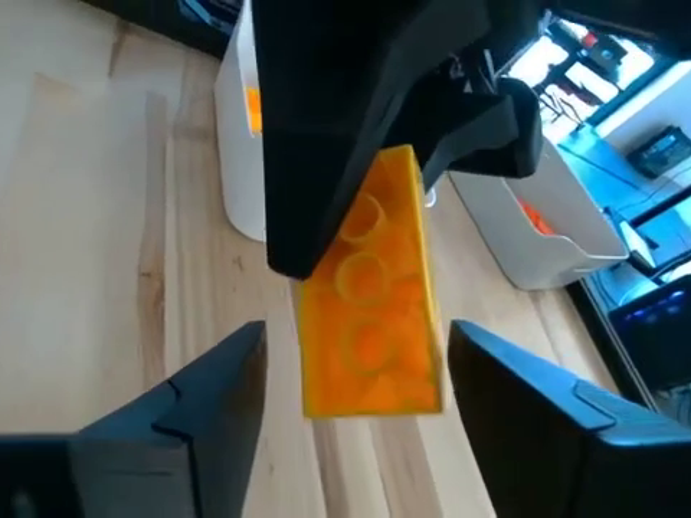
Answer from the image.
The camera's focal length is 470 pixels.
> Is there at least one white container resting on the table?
Yes, there is a white container on the table.
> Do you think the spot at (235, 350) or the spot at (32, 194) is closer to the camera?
Should be the spot at (235, 350).
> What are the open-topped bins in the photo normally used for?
Storing or holding items
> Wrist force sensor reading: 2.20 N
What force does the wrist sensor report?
The wrist sensor reports a force of 2.20 N.
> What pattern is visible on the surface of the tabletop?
Wood grain
